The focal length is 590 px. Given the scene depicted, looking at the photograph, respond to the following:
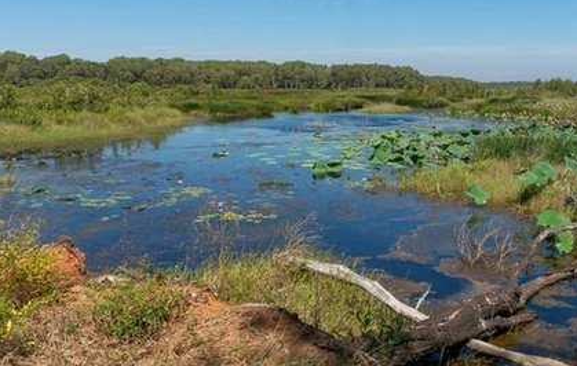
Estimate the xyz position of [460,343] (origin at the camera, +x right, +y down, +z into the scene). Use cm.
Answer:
(158, 148, 534)

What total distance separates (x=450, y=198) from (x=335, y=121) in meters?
23.6

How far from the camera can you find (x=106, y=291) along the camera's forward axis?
5.42 m

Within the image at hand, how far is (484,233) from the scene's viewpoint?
1017cm

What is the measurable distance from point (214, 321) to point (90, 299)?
1.18m

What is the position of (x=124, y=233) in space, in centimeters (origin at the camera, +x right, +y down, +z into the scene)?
(-279, 85, 1022)

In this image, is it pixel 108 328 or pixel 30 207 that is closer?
pixel 108 328

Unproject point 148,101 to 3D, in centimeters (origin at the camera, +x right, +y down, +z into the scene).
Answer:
(-844, -495, 3576)

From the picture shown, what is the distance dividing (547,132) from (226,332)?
16.1 m

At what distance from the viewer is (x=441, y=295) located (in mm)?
7389

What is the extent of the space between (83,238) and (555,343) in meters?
7.39

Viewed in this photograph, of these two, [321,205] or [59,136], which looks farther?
[59,136]

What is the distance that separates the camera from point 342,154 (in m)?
19.9

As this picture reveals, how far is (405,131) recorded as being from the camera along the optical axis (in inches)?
1092

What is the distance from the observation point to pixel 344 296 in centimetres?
650

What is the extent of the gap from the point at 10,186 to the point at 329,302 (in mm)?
10436

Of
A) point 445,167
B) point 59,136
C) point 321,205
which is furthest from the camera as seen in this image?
point 59,136

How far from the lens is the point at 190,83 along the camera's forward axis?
259 ft

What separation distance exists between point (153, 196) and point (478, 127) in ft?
70.6

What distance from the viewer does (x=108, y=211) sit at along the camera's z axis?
1185 cm

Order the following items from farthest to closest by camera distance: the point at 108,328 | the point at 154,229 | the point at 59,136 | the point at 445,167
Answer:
the point at 59,136 → the point at 445,167 → the point at 154,229 → the point at 108,328

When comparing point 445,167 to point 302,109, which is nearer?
point 445,167

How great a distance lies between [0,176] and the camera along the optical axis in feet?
49.4
